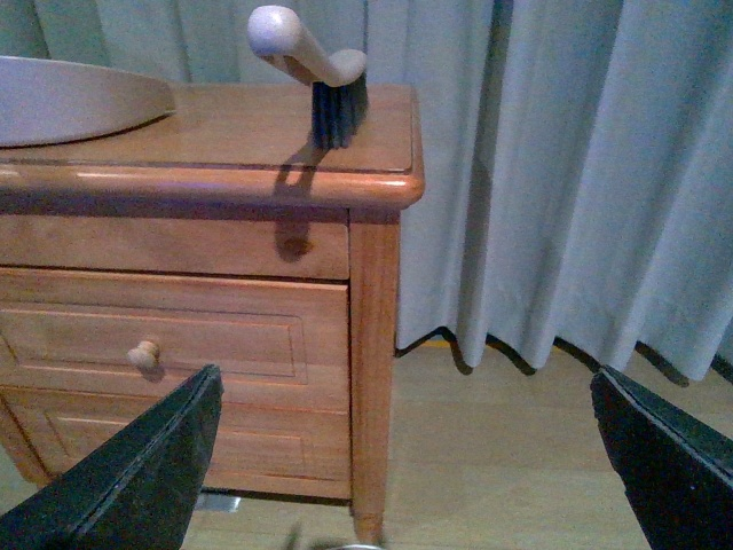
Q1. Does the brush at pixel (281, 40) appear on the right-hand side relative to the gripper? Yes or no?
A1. no

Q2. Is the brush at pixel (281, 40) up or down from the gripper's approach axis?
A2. up

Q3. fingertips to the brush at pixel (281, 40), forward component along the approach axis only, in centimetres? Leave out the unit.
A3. 16.8

